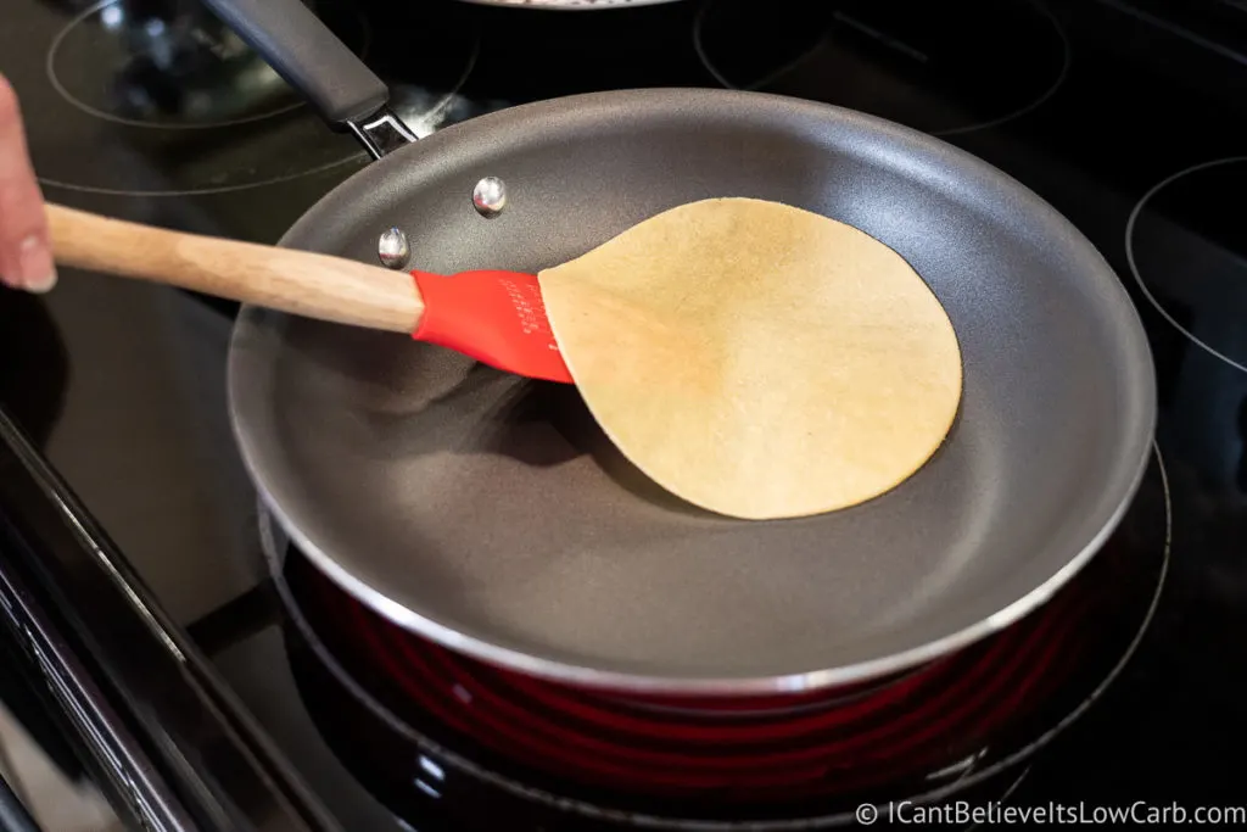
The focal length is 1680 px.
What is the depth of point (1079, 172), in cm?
66.1
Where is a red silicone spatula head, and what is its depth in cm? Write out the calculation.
Pixel: (491, 320)
Endpoints: (412, 274), (570, 373)
Apparent size = √((570 − 412)² + (373 − 274)²) = 186 px
Physical size ≈ 6.2 cm
Depth = focal length × physical size ÷ apparent size = 1680 × 6.2 ÷ 186 = 56.0 cm
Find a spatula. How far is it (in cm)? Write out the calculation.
Pixel: (328, 288)
Endpoints: (51, 230), (553, 335)
Apparent size = √((553 − 51)² + (335 − 230)²) = 513 px
Physical size ≈ 16.0 cm
Depth = focal length × physical size ÷ apparent size = 1680 × 16.0 ÷ 513 = 52.4 cm
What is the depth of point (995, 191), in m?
0.59
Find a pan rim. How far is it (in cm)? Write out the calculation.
Pixel: (733, 686)
Endpoints: (241, 456), (1151, 430)
Apparent size = √((1151 − 241)² + (456 − 430)²) = 910 px
Physical size ≈ 25.2 cm
Depth = focal length × physical size ÷ apparent size = 1680 × 25.2 ÷ 910 = 46.5 cm
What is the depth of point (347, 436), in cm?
54.7
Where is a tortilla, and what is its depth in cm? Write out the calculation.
Pixel: (759, 358)
Endpoints: (546, 299), (956, 411)
Apparent size = √((956 − 546)² + (411 − 299)²) = 425 px
Physical size ≈ 14.8 cm
Depth = focal length × physical size ÷ apparent size = 1680 × 14.8 ÷ 425 = 58.5 cm
